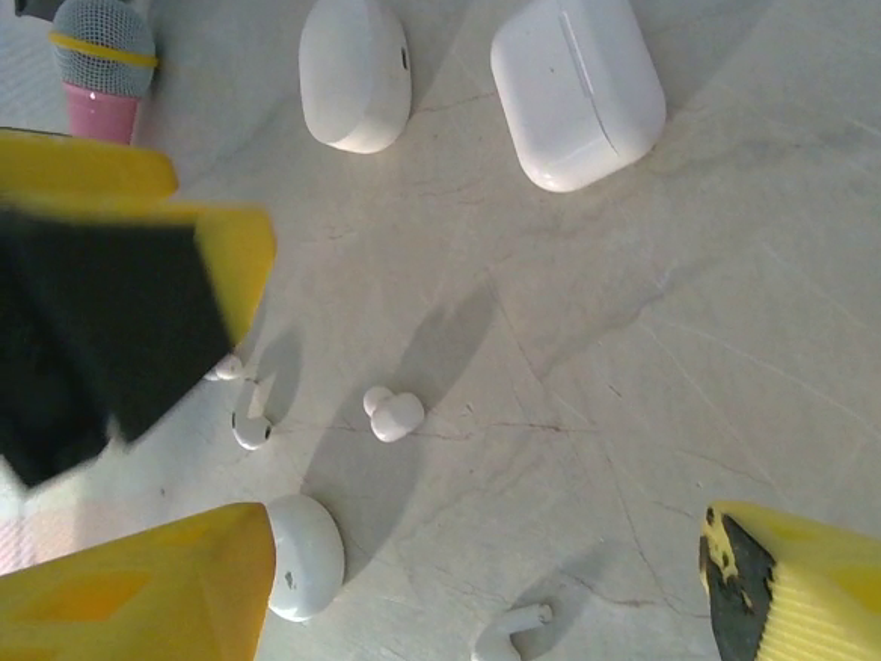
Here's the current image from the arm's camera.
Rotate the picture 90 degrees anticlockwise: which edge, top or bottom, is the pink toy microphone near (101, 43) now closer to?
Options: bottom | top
bottom
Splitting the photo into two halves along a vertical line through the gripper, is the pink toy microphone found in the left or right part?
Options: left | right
left
